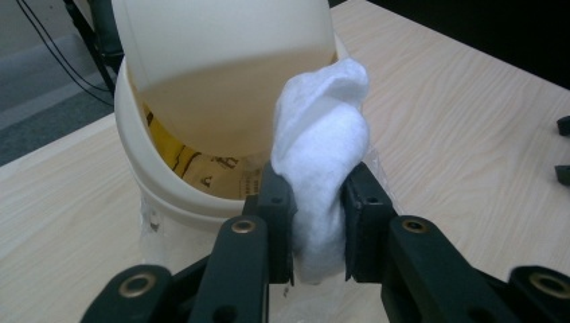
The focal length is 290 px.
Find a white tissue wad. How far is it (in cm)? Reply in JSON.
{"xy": [323, 175], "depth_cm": 8.5}
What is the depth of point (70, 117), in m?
1.209
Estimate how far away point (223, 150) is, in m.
0.169
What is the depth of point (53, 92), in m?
1.230
